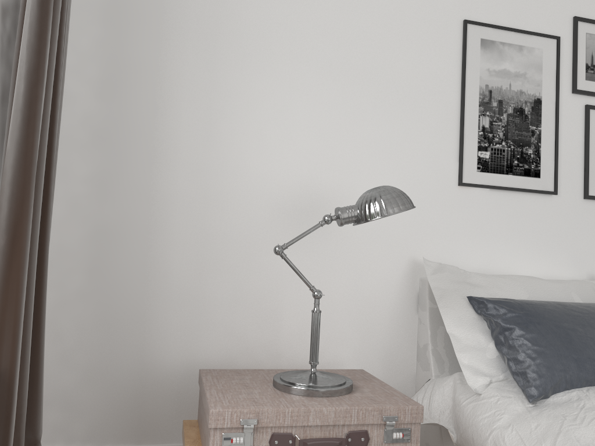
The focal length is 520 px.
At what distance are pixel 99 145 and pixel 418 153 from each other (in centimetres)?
140

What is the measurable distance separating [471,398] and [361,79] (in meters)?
1.42

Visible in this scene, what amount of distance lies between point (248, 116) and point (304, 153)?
0.29 metres

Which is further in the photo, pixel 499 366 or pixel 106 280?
pixel 106 280

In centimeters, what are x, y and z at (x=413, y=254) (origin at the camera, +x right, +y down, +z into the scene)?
(53, 14, 237)

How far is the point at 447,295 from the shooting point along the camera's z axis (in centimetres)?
212

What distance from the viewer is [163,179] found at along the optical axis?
212cm

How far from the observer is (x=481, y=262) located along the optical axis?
2451 mm

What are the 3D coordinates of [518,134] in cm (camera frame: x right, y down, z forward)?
(108, -44, 253)

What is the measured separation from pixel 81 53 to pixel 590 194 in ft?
8.13

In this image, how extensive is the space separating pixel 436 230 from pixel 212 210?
104cm

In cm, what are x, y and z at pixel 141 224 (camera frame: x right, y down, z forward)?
(-63, 1, 209)

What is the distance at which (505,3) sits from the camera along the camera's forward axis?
8.42 ft

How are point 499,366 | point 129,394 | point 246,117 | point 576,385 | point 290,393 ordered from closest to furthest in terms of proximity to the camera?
point 290,393, point 576,385, point 499,366, point 129,394, point 246,117

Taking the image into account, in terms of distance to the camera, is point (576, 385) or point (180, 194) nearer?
point (576, 385)

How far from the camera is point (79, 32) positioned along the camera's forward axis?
6.79ft

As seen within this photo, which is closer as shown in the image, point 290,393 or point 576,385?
point 290,393

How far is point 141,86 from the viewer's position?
2.12m

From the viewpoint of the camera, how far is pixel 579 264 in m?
2.58

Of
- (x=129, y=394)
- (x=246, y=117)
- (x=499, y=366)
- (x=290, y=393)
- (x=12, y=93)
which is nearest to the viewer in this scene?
(x=12, y=93)

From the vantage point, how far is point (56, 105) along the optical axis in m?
1.56

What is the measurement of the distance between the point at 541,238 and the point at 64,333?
2.20 m

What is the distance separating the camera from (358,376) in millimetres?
1933
